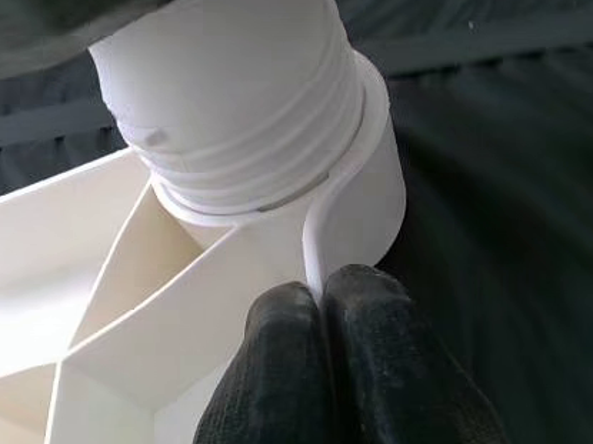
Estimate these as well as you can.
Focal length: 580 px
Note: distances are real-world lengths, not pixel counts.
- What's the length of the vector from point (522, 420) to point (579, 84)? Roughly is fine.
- Approx. 4 inches
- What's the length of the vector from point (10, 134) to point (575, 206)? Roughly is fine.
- Approx. 9 inches
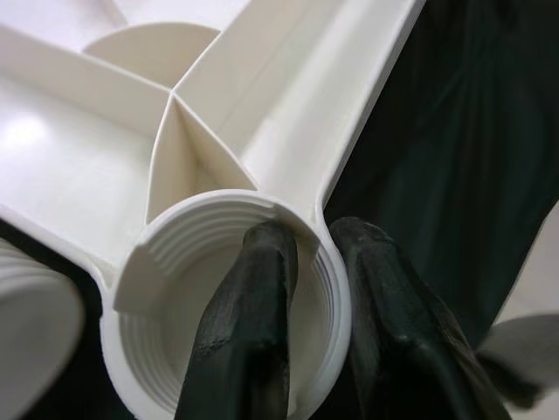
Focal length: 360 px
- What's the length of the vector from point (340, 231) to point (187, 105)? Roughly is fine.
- Approx. 3 inches
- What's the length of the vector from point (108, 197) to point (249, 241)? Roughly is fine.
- Approx. 4 inches
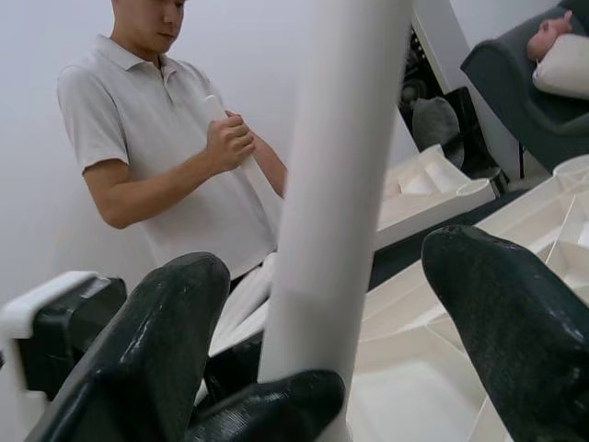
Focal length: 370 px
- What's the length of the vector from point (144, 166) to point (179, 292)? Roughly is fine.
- Approx. 34 inches
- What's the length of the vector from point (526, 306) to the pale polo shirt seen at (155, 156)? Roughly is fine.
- Approx. 35 inches
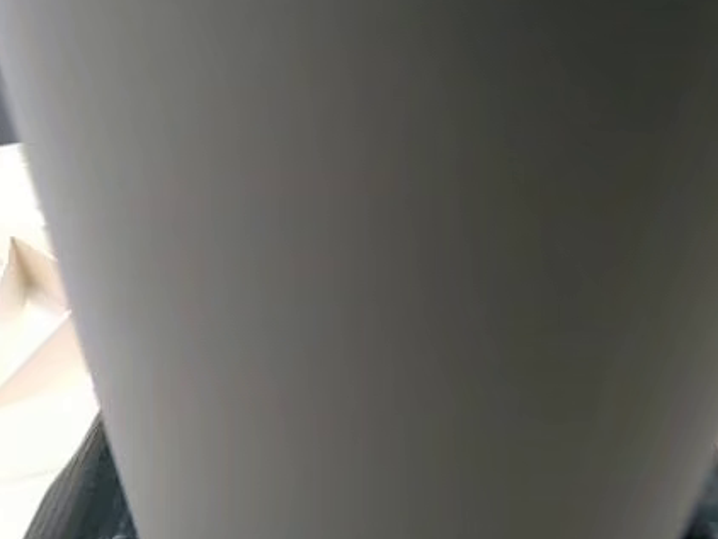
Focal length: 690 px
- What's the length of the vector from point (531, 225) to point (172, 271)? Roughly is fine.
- Approx. 1 inch
